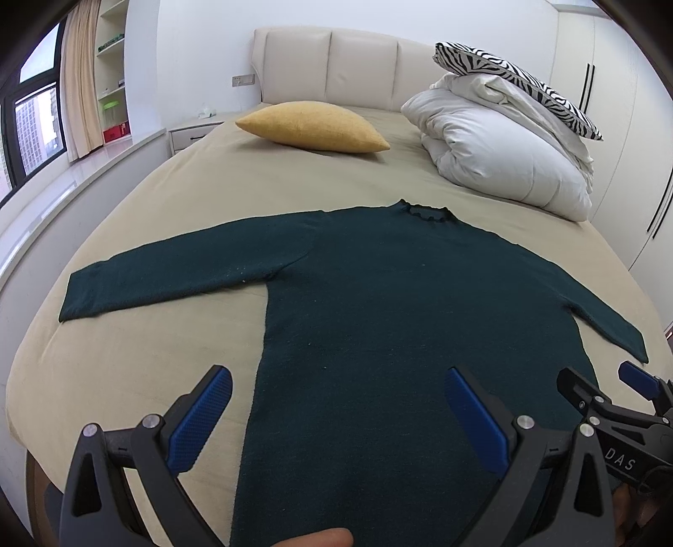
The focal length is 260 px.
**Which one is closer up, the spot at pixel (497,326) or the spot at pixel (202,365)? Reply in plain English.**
The spot at pixel (202,365).

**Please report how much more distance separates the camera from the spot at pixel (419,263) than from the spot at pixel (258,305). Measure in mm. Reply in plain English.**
62 millimeters behind.

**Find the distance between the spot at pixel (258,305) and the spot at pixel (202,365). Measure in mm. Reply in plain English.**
90 millimeters

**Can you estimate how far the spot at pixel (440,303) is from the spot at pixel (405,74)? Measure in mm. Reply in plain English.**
Best guess: 1640 millimeters.

